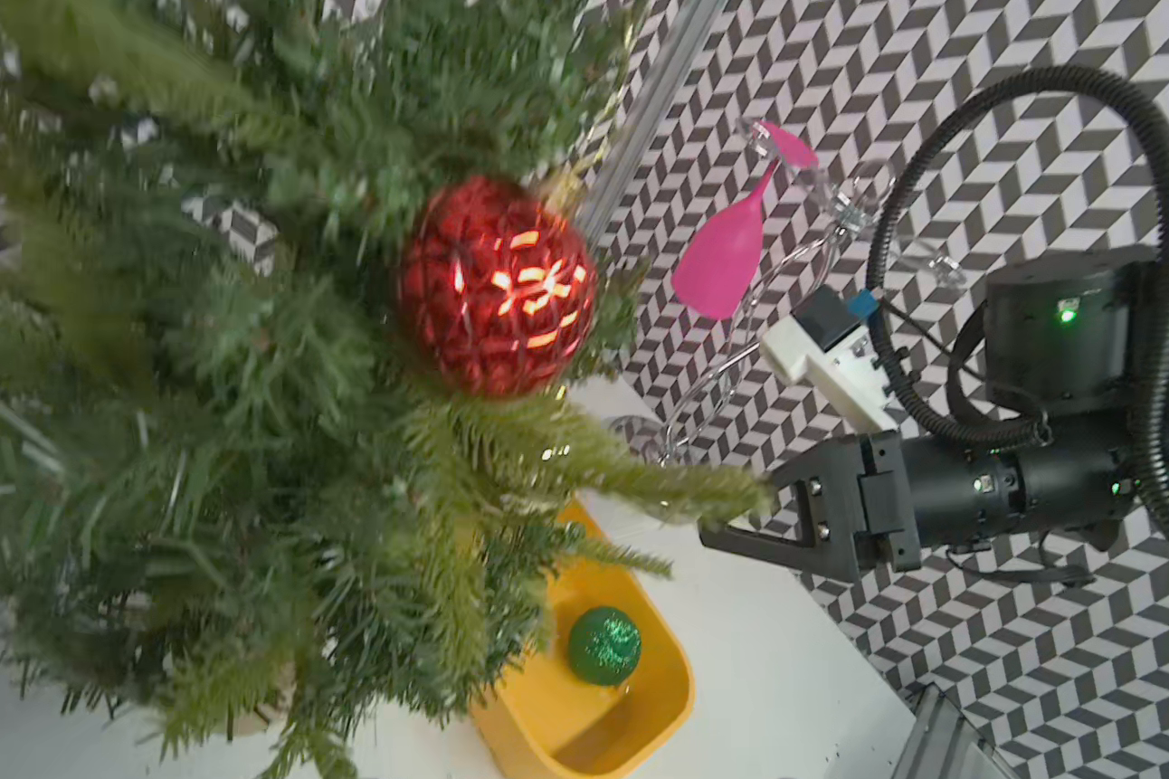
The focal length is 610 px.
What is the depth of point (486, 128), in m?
0.151
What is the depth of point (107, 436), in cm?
14.9
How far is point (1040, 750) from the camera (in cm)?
66.1
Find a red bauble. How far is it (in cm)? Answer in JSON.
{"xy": [496, 291], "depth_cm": 14.8}
